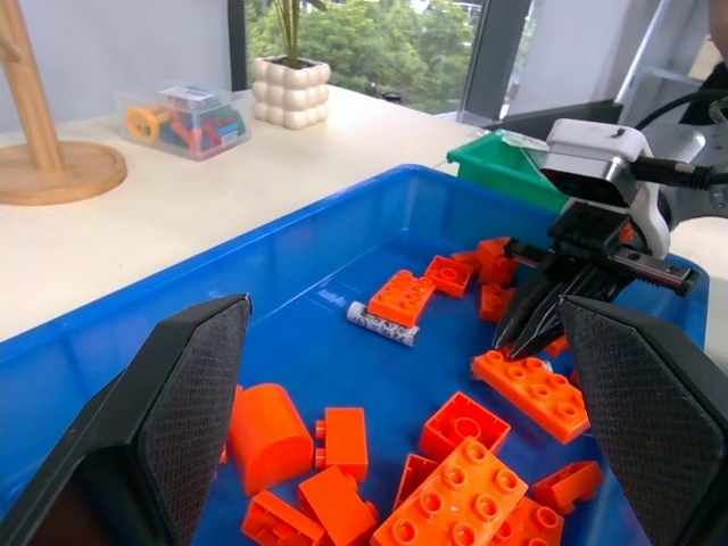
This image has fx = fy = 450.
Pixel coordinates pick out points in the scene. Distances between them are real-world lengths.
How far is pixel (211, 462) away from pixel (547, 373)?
Around 20.6 cm
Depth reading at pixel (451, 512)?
Around 16.7 cm
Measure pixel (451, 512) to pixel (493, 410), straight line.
Around 8.6 cm
